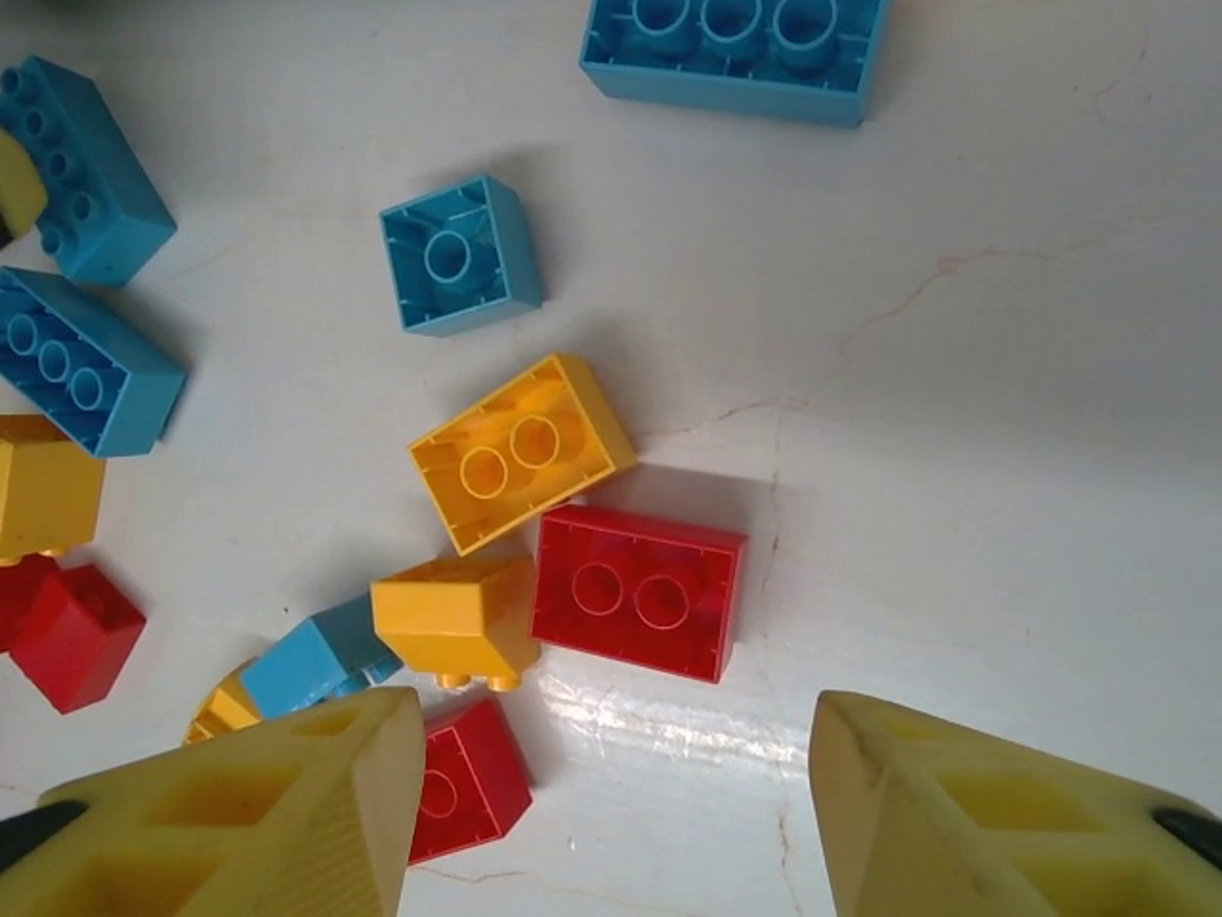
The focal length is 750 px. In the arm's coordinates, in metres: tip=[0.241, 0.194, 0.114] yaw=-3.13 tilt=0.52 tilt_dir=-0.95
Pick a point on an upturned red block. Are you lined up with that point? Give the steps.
Upturned red block: pixel (636, 589)
Going straight down, the gripper lands at: (725, 591)
Offset right in the image ≈ -0.021 m
Offset up in the image ≈ -0.002 m
Image right, in the arm's axes = (cos(yaw), sin(yaw)) = (cos(-3.13), sin(-3.13)) = (-1.000, -0.012)
Image up, in the arm's axes = (-sin(yaw), cos(yaw)) = (0.012, -1.000)
Move = offset right · image right + offset up · image up = -0.021 · (-1.000, -0.012) + (-0.002) · (0.012, -1.000) = (0.021, 0.002) m
New position = tip + move = (0.241, 0.194) + (0.021, 0.002) = (0.262, 0.196) m
Length of the move = √(0.021² + 0.002²) = 0.021 m
Lined up (within 0.02 m)? 0.021 ≥ 0.02, so no
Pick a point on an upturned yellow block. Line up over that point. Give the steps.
Upturned yellow block: pixel (520, 453)
Going straight down, the gripper lands at: (725, 591)
Offset right in the image ≈ -0.051 m
Offset up in the image ≈ 0.030 m
Image right, in the arm's axes = (cos(yaw), sin(yaw)) = (cos(-3.13), sin(-3.13)) = (-1.000, -0.012)
Image up, in the arm's axes = (-sin(yaw), cos(yaw)) = (0.012, -1.000)
Move = offset right · image right + offset up · image up = -0.051 · (-1.000, -0.012) + 0.030 · (0.012, -1.000) = (0.051, -0.029) m
New position = tip + move = (0.241, 0.194) + (0.051, -0.029) = (0.292, 0.165) m
Length of the move = √(0.051² + (-0.029)²) = 0.059 m
Lined up already (within 0.02 m)? 0.059 ≥ 0.02, so no
